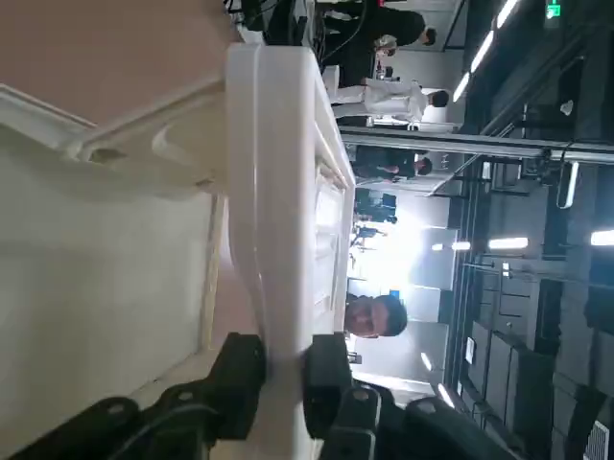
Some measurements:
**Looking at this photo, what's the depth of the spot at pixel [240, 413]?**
0.10 m

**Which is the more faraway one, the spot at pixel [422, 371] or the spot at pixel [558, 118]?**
the spot at pixel [422, 371]

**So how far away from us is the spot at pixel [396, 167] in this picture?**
5.17 m

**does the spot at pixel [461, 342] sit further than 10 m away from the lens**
nope

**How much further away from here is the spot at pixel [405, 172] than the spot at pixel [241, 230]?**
5.09 m

